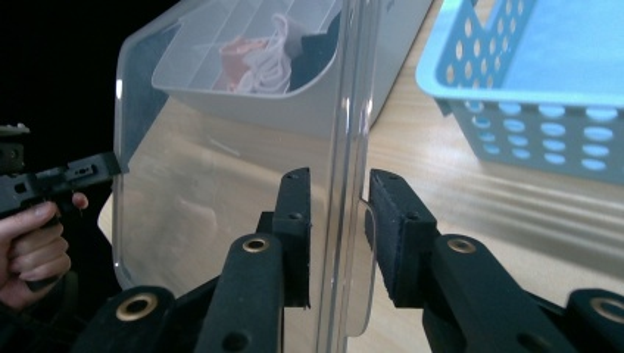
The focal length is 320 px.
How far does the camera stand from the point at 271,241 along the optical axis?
0.073 metres

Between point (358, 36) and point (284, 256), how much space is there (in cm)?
6.2

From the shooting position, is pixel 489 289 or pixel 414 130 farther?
pixel 414 130

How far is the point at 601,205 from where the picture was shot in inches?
6.35

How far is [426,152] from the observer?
0.230 meters

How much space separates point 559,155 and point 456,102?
60 mm

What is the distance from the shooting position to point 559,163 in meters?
0.165

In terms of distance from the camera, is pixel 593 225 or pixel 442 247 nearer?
pixel 442 247

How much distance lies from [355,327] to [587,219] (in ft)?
0.475

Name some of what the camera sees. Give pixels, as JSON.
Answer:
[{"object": "lid", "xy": [206, 183]}]

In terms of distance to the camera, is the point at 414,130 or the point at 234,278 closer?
the point at 234,278

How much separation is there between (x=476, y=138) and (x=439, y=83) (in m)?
0.046

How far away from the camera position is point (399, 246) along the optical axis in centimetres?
7.6

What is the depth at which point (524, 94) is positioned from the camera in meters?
0.123

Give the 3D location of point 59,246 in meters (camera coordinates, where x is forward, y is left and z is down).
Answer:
(0.319, 0.253, 0.071)

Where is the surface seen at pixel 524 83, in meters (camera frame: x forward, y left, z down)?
(0.207, -0.139, -0.061)

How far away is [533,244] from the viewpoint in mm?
170

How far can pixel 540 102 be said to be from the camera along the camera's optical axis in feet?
0.391
